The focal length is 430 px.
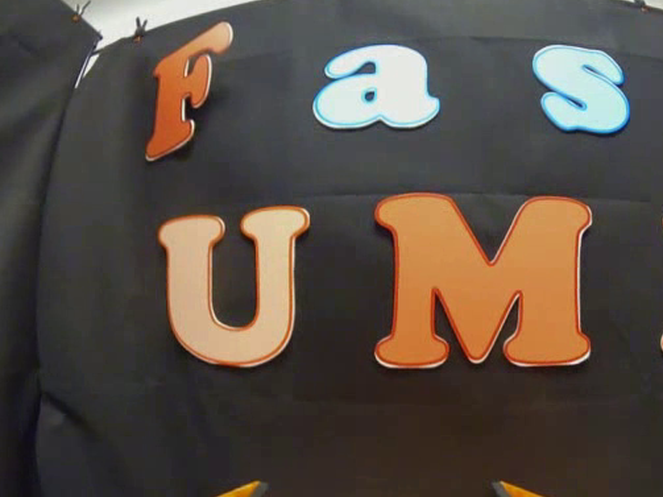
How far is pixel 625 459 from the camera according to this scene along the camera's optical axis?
55.9 centimetres

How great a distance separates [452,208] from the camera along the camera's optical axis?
0.71 meters

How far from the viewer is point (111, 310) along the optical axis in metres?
0.83

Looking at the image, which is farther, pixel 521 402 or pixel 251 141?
pixel 251 141

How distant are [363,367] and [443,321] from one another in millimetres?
166

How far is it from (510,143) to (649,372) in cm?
55.7

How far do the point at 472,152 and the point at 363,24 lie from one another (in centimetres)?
45.1

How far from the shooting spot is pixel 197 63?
0.92 m

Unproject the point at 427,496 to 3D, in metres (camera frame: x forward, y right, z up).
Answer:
(0.629, 0.168, -0.509)

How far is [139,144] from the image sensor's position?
92.6 centimetres

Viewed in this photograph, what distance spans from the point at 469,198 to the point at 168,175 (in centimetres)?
62.7

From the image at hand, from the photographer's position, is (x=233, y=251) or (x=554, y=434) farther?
(x=233, y=251)

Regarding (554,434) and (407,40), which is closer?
(554,434)

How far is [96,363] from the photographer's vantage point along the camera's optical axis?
0.80 metres

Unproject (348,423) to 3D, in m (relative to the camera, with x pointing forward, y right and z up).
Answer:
(0.685, 0.025, -0.350)

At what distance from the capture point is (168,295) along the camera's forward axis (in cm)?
81.4

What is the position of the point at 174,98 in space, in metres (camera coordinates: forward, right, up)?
(0.921, -0.384, 0.423)

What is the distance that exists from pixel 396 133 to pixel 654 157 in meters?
0.53

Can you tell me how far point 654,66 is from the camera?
68.5 centimetres

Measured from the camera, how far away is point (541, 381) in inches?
24.59

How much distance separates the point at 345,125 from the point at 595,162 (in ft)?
1.60
